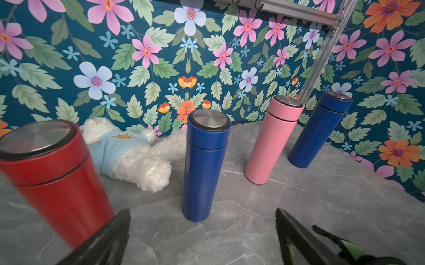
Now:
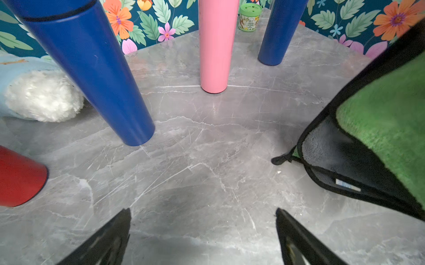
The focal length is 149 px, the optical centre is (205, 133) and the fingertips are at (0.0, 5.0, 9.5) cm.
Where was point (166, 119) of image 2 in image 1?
[219, 200]
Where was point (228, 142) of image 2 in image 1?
[275, 236]
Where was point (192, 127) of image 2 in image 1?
[242, 214]
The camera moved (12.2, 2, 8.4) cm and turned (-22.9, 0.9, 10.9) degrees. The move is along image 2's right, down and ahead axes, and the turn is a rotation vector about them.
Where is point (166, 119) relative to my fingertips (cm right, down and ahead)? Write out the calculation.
Match in image 1: (219, 200)
Lens distortion: small
Corrected for the turn = (219, 200) rotated by (22.9, -0.9, -10.9) degrees = (221, 133)
Disparity in x = 221 - 166 = 55 px
Pixels from centre = 221 - 205 = 16 px
Depth = (focal length · move right - pixels from centre · move ahead) / disparity = (149 · 12.2 - 16 · 8.4) / 55 = (1817.8 - 134.4) / 55 = 1683.4 / 55 = 30.6 cm
Right of the camera ≈ -8.1 cm
Down from the camera ≈ -2.6 cm
From the fingertips = (right, down, depth) - fingertips = (-8.1, -2.6, 30.6) - (0.0, 5.0, 9.5) = (-8.1, -7.6, 21.1) cm
Would closing now pinch that exact spot? no
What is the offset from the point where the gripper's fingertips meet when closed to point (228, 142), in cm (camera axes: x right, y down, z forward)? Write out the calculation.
Match in image 1: (275, 236)
Lens distortion: small
Corrected for the turn = (275, 236) rotated by (22.9, -0.9, -10.9) degrees = (272, 152)
Disparity in x = 272 - 228 = 44 px
Pixels from centre = 272 - 205 = 67 px
Depth = (focal length · move right - pixels from centre · move ahead) / disparity = (149 · 12.2 - 67 · 8.4) / 44 = (1817.8 - 562.8) / 44 = 1255 / 44 = 28.5 cm
Right of the camera ≈ 4.3 cm
Down from the camera ≈ 1.6 cm
From the fingertips = (right, down, depth) - fingertips = (4.3, 1.6, 28.5) - (0.0, 5.0, 9.5) = (4.3, -3.4, 19.0) cm
Would closing now pinch that exact spot? no
